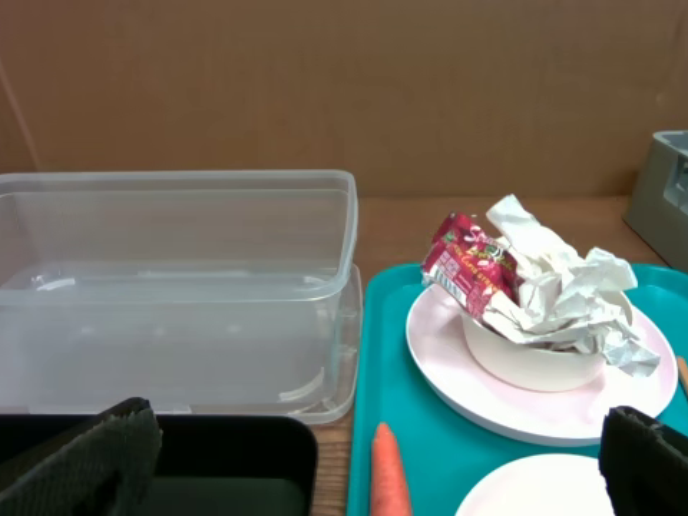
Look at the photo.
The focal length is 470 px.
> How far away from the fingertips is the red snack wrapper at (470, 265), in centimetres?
24 cm away.
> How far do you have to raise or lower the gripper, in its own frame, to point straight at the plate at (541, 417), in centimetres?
The gripper should go 14 cm down.
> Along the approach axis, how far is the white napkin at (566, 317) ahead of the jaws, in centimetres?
That'd be 15 cm.
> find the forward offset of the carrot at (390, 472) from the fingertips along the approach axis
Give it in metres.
I'd say 0.10 m.
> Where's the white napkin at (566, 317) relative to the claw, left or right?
Should be right.
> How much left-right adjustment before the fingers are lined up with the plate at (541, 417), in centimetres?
10 cm right, approximately.
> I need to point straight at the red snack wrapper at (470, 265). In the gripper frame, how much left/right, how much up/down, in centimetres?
Move 6 cm right and 7 cm down.
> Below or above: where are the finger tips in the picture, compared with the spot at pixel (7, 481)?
The finger tips appear above the spot at pixel (7, 481) in the picture.
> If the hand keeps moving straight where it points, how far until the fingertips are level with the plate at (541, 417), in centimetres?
15 cm along the approach axis.
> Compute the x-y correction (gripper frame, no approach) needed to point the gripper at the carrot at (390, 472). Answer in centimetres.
Shift 1 cm right and 14 cm down.
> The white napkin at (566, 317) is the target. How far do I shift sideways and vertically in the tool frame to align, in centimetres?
It's 11 cm right and 7 cm down.
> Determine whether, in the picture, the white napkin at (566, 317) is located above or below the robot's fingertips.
The white napkin at (566, 317) appears above the robot's fingertips in the picture.
